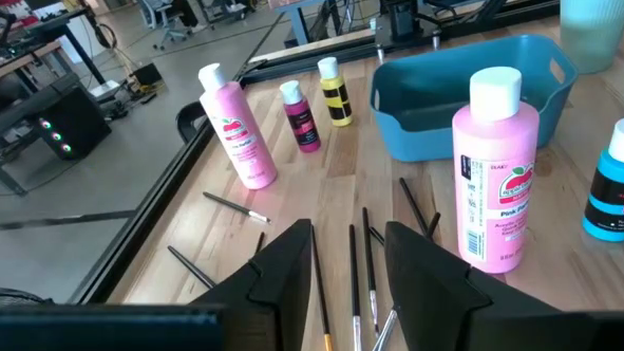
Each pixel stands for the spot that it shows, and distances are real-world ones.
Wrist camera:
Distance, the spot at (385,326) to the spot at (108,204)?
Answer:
251.0 cm
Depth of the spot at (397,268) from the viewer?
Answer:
9.0 cm
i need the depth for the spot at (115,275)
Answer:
39.8 cm
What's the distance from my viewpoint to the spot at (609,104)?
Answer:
38.8 cm
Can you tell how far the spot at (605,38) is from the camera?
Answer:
41.1 cm
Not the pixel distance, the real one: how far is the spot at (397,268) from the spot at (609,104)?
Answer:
45.2 cm
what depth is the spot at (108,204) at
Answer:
231.9 cm
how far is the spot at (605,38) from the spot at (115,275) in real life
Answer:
65.5 cm
